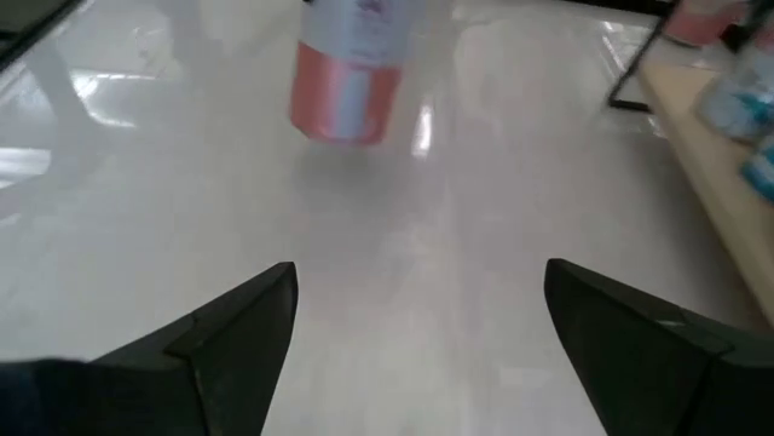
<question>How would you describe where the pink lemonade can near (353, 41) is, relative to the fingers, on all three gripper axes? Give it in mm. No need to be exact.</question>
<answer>Left by 28 millimeters, up by 71 millimeters, forward by 138 millimeters</answer>
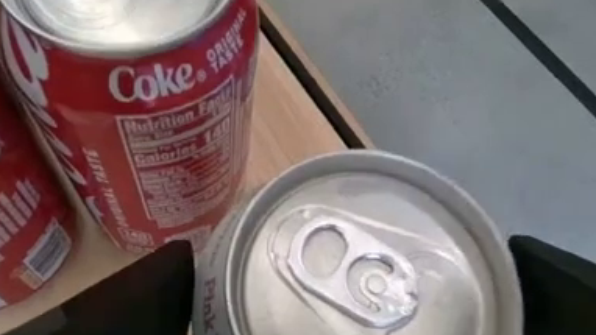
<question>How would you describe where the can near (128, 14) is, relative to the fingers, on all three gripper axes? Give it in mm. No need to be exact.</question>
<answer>Left by 47 millimeters, up by 52 millimeters, forward by 15 millimeters</answer>
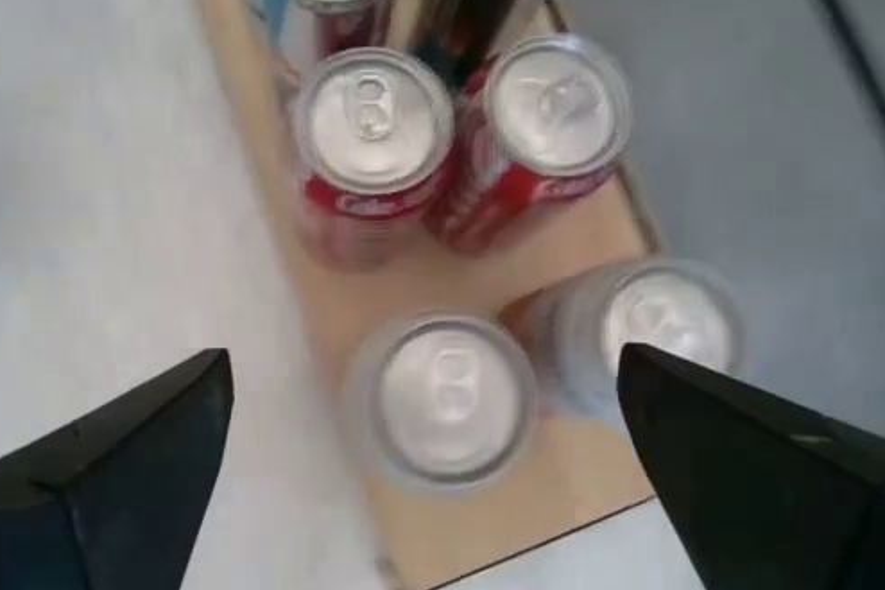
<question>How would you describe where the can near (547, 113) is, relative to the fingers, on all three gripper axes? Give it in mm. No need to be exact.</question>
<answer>Right by 50 millimeters, up by 40 millimeters, forward by 113 millimeters</answer>
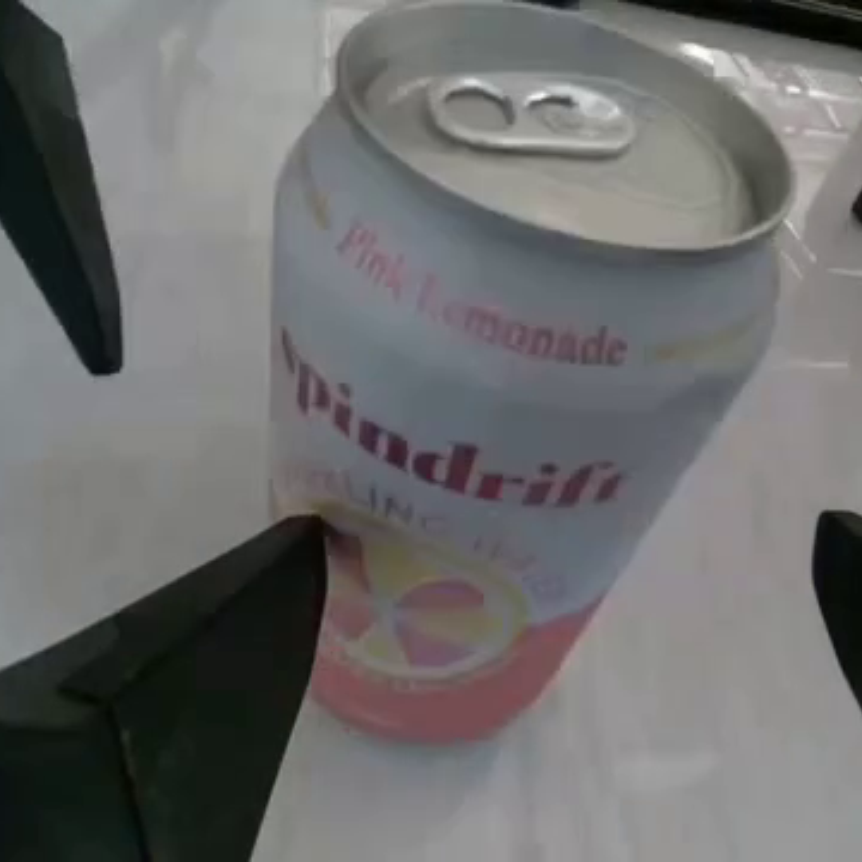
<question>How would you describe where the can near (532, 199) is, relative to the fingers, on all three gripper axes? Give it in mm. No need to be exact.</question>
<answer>Left by 7 millimeters, up by 50 millimeters, back by 14 millimeters</answer>
